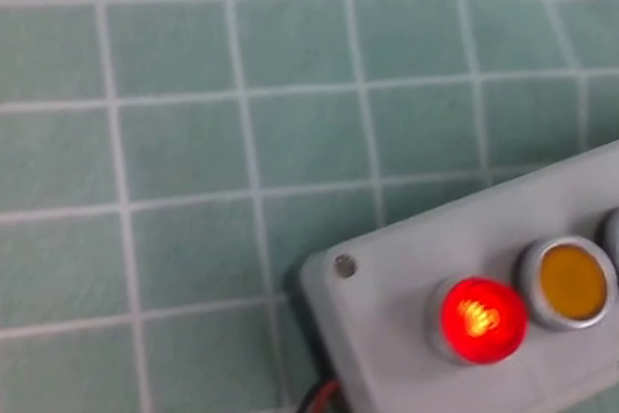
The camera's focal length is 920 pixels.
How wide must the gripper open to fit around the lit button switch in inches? Close to 1.0 inches.
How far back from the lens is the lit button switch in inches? That's 10.2 inches.
